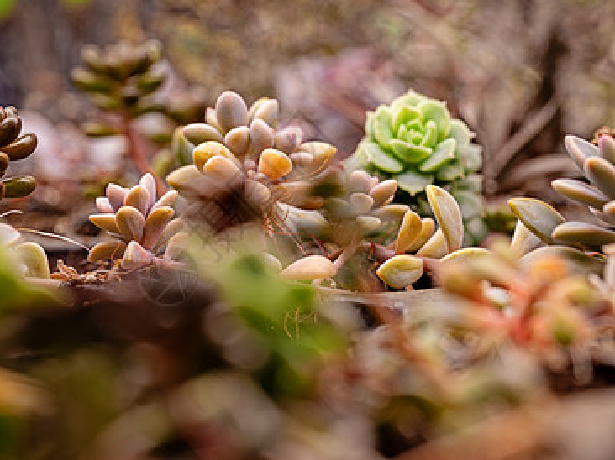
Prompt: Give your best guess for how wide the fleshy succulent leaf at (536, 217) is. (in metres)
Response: 0.010m

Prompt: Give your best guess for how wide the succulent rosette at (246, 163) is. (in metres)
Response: 0.054m

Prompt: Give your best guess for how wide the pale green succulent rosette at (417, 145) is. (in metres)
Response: 0.044m

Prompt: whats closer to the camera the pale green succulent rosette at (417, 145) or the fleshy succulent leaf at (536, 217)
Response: the fleshy succulent leaf

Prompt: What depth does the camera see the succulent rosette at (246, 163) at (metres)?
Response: 0.344m

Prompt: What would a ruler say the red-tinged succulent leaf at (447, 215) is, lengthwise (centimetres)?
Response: 2.2cm

